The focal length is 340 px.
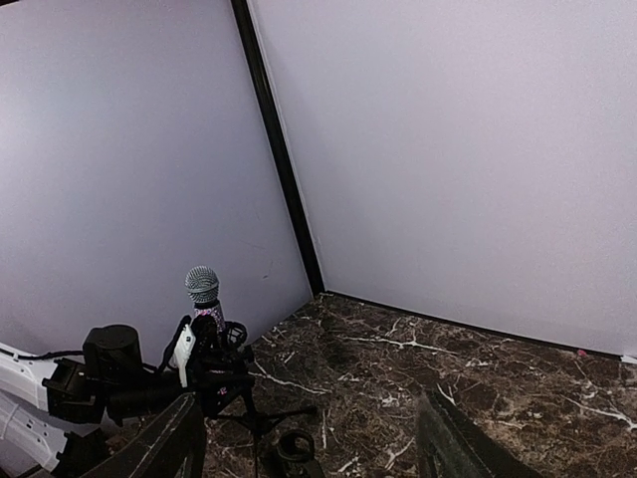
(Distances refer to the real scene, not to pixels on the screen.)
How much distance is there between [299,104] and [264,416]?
0.696 metres

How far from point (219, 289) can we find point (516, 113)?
0.739 metres

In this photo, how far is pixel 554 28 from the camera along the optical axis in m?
0.350

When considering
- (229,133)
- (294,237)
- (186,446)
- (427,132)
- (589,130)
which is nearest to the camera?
(186,446)

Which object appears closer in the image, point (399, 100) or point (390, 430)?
point (390, 430)

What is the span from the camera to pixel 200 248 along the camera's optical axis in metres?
0.774

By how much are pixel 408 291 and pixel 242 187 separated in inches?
18.92

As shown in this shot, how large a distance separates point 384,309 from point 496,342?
0.969 ft

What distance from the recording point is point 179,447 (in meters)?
0.076

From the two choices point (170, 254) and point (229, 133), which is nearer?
point (170, 254)

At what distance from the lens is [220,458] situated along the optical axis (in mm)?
502

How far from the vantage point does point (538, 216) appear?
0.498m

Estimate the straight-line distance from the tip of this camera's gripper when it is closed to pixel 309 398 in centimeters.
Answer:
57.1

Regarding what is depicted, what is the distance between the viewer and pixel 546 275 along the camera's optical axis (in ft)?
1.712

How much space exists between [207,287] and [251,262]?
1.343ft

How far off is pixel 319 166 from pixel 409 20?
417 millimetres

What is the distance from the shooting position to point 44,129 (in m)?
0.506

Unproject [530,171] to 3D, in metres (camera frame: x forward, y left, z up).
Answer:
(0.480, -0.370, 0.114)

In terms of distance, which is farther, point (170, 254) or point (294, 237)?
point (294, 237)

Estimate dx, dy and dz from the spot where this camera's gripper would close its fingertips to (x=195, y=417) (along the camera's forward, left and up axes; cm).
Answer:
(-0.3, 3.5, -0.2)

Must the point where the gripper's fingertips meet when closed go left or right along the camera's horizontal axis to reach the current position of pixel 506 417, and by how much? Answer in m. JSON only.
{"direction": "right", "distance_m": 0.314}

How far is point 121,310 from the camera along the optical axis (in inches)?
25.53

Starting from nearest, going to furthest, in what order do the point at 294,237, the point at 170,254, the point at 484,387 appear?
the point at 484,387, the point at 170,254, the point at 294,237

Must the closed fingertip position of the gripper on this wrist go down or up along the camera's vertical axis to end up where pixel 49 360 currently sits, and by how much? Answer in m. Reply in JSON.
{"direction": "down", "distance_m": 0.109}

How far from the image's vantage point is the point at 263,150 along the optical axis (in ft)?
2.865

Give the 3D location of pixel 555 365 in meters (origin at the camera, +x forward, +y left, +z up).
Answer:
(0.480, -0.448, -0.229)

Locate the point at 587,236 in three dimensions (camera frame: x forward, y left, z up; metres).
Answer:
(0.442, -0.468, 0.006)
